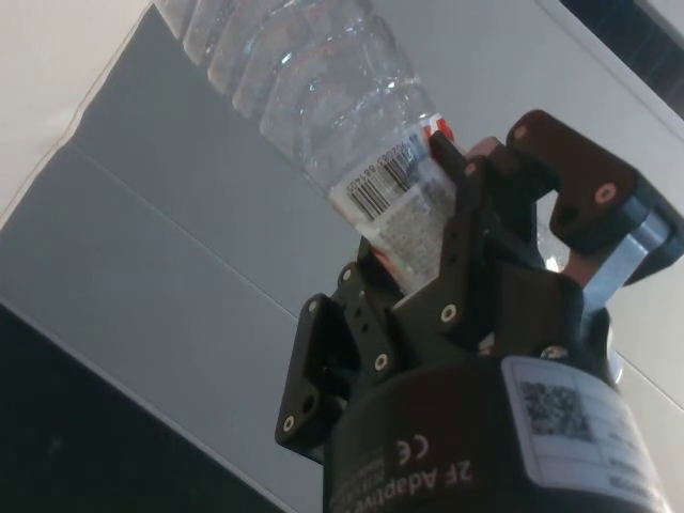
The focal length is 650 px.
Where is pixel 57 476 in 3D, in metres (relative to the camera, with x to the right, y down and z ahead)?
(-0.539, 0.391, 1.231)

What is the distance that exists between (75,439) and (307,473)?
518 millimetres

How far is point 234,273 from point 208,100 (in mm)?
356

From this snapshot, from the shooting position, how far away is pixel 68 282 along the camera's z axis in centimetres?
142.2

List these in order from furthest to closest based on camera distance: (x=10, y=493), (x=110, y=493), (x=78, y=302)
1. (x=78, y=302)
2. (x=110, y=493)
3. (x=10, y=493)

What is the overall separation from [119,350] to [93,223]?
0.29 m

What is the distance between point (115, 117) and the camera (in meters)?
1.29

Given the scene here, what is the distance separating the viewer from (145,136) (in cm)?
130.4

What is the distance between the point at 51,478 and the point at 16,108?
2.924 ft

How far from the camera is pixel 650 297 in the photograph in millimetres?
1338

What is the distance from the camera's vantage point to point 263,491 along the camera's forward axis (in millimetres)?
1550

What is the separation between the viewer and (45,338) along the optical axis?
1.45 meters

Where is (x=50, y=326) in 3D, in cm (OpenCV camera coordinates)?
(-65.4, 13.0, 146.1)

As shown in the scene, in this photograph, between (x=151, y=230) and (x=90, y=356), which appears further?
(x=90, y=356)

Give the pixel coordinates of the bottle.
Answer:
[322,87]

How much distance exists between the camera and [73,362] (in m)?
1.45

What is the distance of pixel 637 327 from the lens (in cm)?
135.5

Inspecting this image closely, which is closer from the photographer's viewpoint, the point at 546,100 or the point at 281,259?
the point at 546,100
